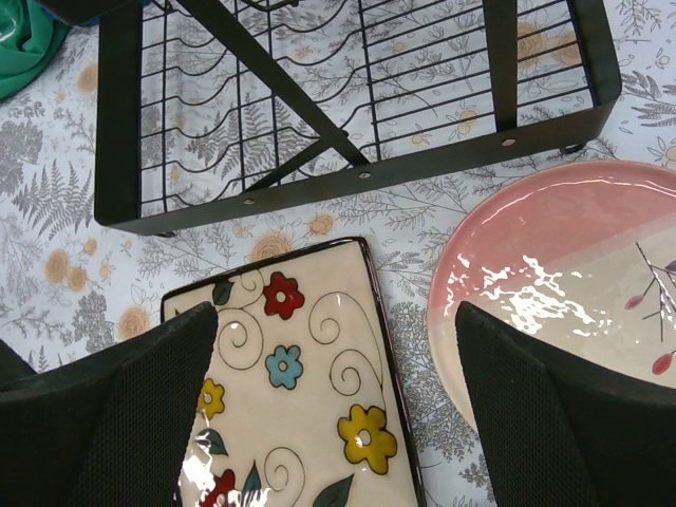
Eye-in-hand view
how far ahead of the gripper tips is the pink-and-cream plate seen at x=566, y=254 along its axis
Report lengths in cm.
10.0 centimetres.
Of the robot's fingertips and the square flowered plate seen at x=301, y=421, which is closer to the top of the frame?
The robot's fingertips.
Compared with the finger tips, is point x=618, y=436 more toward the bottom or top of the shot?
Bottom.
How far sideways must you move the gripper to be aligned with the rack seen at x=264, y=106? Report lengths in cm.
7.1 centimetres left.
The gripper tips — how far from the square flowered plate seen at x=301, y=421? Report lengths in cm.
21.1 centimetres.
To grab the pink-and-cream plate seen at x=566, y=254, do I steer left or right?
Right.
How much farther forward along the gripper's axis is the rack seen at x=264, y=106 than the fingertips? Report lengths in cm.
28.6 centimetres.
